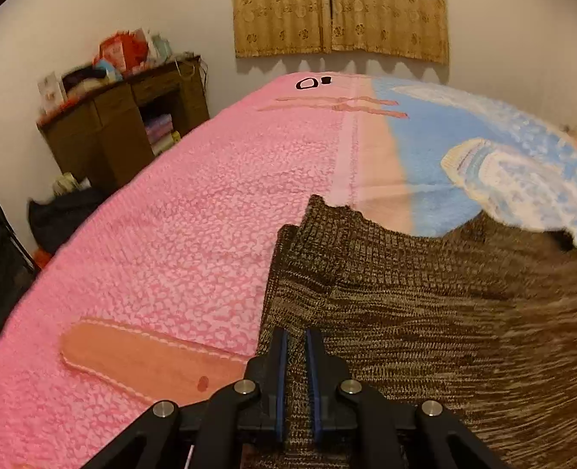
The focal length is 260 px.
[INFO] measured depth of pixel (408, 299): 11.9 centimetres.
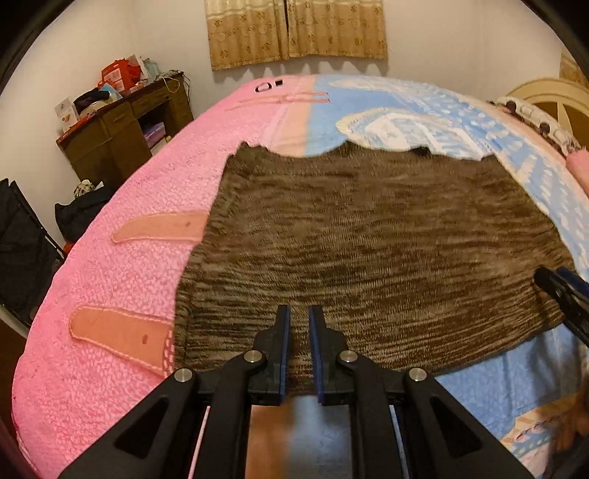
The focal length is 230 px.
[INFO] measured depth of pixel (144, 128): 126.0 centimetres.
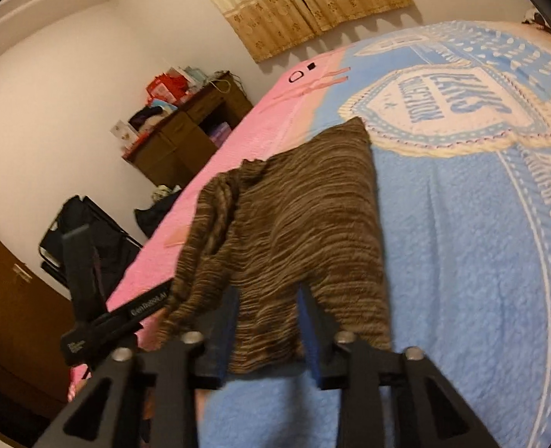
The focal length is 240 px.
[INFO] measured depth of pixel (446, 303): 11.1 centimetres.
